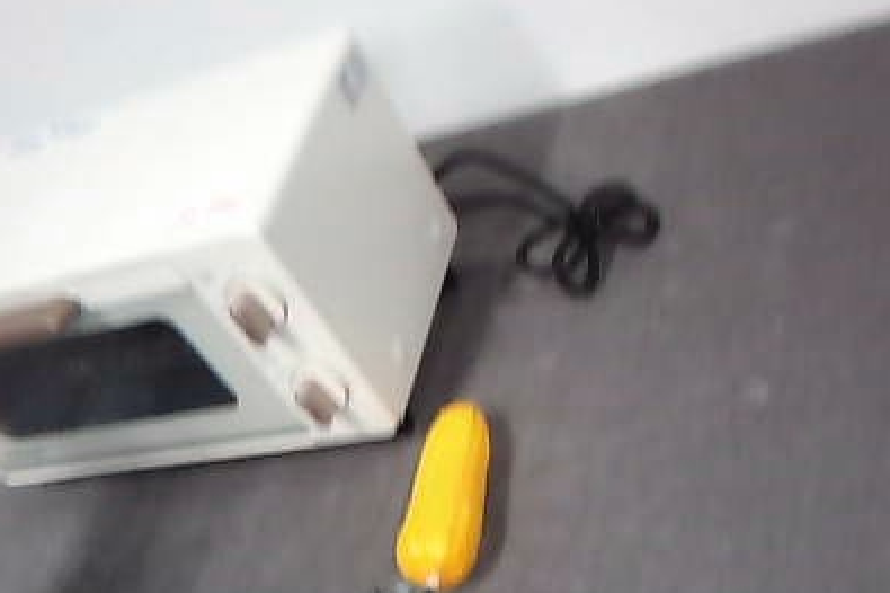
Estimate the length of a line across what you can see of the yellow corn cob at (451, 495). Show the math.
Physical size ≈ 4.4 cm
Edge pixels: (412, 484), (484, 505)
Apparent size = √((484 - 412)² + (505 - 484)²) = 75 px
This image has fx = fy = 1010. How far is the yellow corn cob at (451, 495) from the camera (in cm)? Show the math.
Depth = focal length · physical size / apparent size = 1010 · 4.4 / 75 = 59.3 cm
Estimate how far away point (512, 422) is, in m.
0.641
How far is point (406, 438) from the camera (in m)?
0.675
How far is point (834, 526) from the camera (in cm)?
49.8
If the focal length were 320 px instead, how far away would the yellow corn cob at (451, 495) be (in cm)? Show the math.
Depth = focal length · physical size / apparent size = 320 · 4.4 / 75 = 18.8 cm
